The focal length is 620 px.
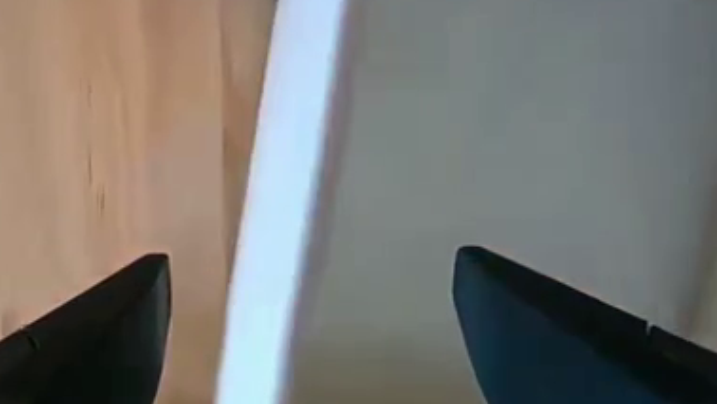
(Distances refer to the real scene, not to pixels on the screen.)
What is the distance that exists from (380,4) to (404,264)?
14.7 centimetres

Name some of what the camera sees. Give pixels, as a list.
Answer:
- box (293, 181)

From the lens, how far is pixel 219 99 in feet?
1.07

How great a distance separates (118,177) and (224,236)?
0.222ft

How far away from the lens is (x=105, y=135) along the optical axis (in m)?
0.32

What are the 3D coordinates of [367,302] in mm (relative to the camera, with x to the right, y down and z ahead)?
(3, 58, 366)

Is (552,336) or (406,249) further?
(406,249)

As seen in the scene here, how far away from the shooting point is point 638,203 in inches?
15.36

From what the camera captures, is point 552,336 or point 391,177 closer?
point 552,336

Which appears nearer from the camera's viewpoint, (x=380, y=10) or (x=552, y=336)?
(x=552, y=336)

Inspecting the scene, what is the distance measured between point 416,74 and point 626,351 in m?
0.28

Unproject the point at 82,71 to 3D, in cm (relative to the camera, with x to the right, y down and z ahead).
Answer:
(-14.7, -7.0, 30.7)

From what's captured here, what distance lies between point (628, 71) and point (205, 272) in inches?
10.44

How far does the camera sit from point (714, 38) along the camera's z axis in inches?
14.71

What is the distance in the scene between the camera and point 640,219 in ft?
1.29

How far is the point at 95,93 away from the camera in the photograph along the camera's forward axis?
31.1cm

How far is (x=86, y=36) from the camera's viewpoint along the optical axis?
0.996 ft

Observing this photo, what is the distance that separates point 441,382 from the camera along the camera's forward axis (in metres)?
0.39
